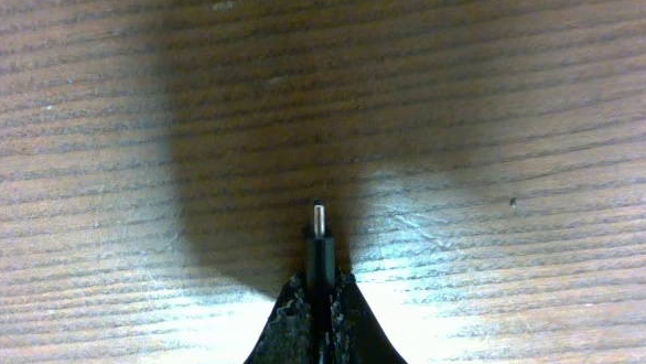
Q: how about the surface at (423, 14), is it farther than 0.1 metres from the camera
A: No
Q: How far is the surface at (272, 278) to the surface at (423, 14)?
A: ~0.070 metres
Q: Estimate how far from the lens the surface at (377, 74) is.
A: ~0.075 metres
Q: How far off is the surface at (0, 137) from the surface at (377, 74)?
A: ~0.084 metres
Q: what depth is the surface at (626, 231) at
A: ~0.090 metres
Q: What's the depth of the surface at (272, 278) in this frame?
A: ~0.092 metres
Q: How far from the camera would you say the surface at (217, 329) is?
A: ~0.098 metres
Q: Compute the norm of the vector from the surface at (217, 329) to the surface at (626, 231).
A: ~0.108 metres
